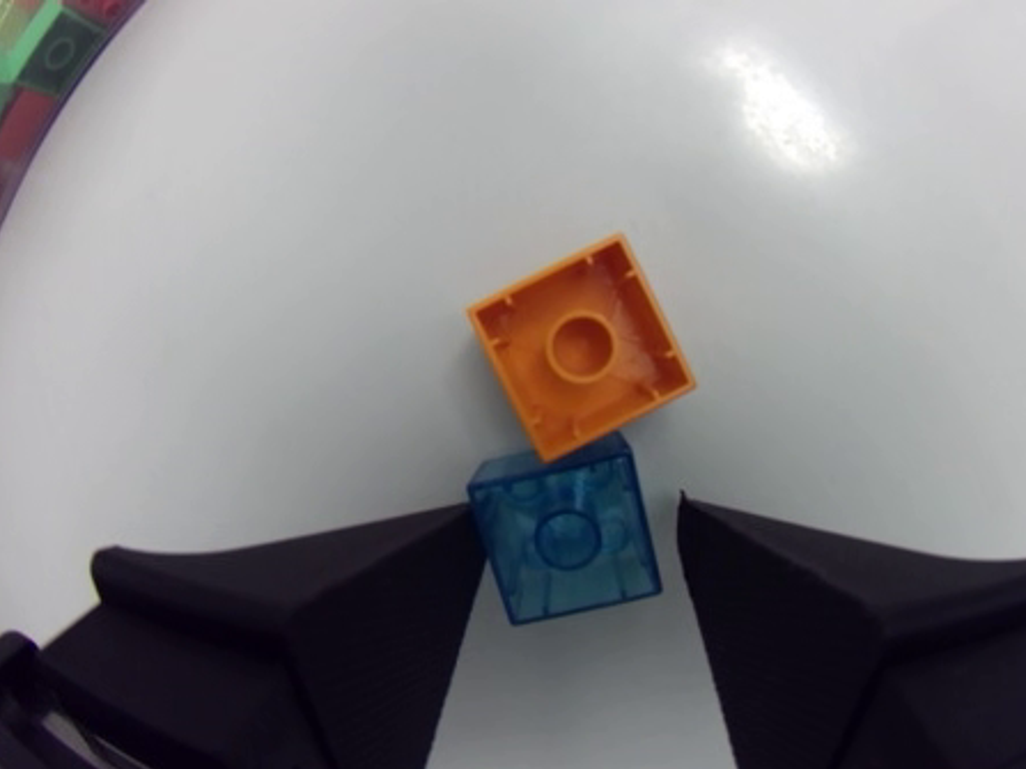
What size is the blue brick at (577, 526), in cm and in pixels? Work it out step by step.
Physical size ≈ 3.2 cm
Endpoints: (485, 547), (644, 512)
Size in pixels = √((644 − 485)² + (547 − 512)²) = 163 px
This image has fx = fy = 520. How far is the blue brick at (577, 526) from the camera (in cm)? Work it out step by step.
Distance = focal length × physical size / size in pixels = 520 × 3.2 / 163 = 10.2 cm
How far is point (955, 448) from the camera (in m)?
0.121
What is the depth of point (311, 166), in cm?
10.9
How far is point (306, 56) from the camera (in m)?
0.106
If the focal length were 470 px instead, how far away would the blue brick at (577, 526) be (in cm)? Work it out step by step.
Distance = focal length × physical size / size in pixels = 470 × 3.2 / 163 = 9.2 cm
